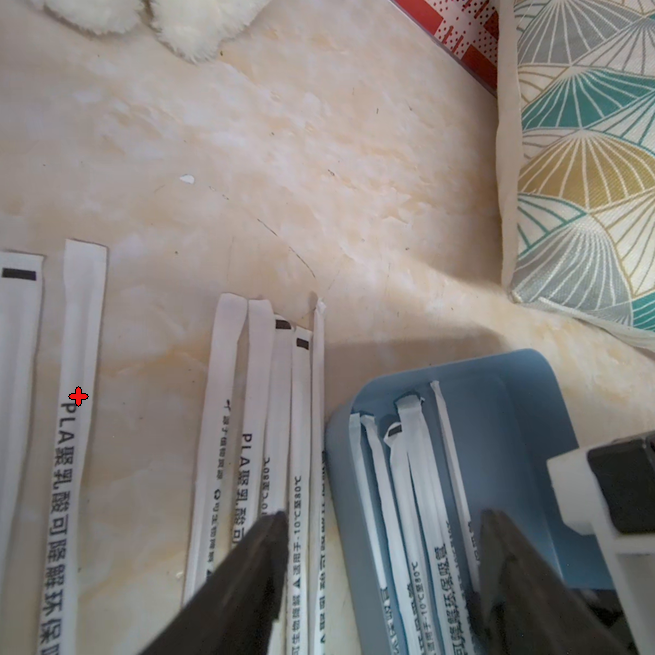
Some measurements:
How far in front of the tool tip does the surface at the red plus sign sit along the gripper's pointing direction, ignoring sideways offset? 58 mm
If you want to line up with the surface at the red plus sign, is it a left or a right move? left
